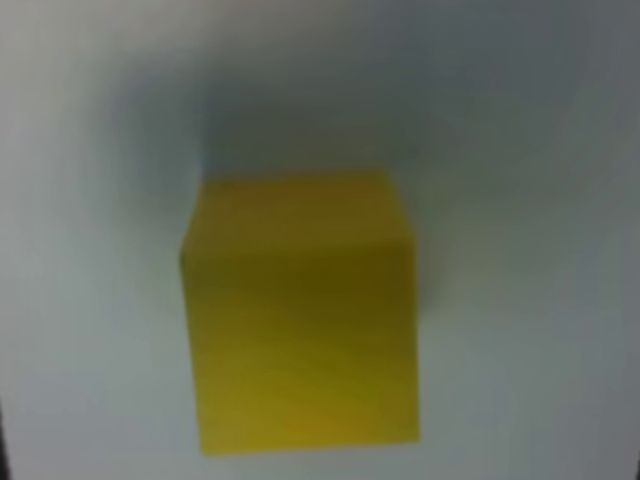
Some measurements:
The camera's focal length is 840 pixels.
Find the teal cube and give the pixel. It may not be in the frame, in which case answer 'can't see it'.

can't see it

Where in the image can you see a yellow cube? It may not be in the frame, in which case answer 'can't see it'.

(304, 310)

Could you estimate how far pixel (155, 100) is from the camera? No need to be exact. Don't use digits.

Eighteen centimetres.

